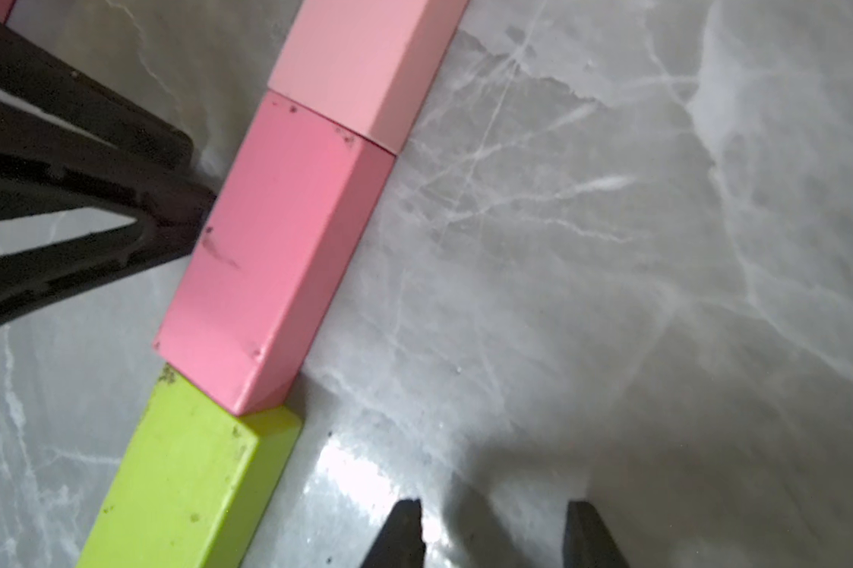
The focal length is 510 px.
Question: Is the green block at pixel column 179, row 527 inside 16 cm of the manipulator's finger tips?
Answer: yes

